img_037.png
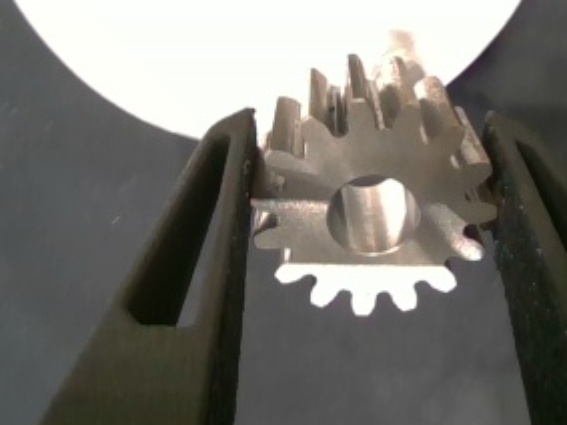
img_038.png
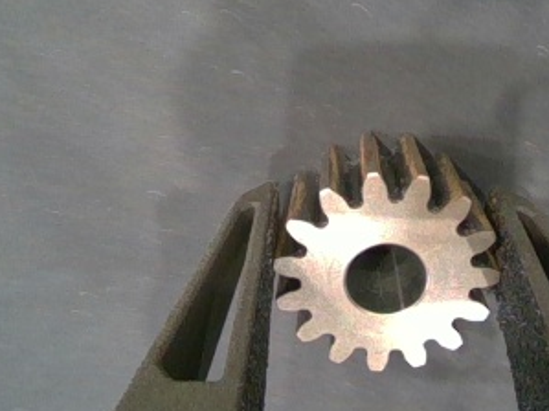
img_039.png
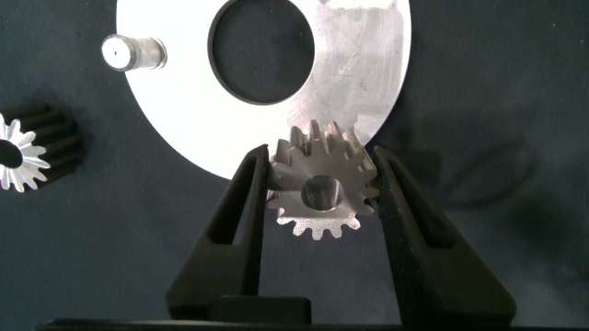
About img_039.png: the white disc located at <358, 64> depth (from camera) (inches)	5.5
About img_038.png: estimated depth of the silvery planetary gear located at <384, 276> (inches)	4.9
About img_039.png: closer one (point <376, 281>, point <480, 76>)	point <480, 76>
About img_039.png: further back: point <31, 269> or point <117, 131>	point <31, 269>
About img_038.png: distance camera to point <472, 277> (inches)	4.4
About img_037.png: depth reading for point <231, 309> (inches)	3.4
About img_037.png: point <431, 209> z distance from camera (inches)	4.3
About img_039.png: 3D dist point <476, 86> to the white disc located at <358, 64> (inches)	2.4
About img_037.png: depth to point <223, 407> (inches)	3.1
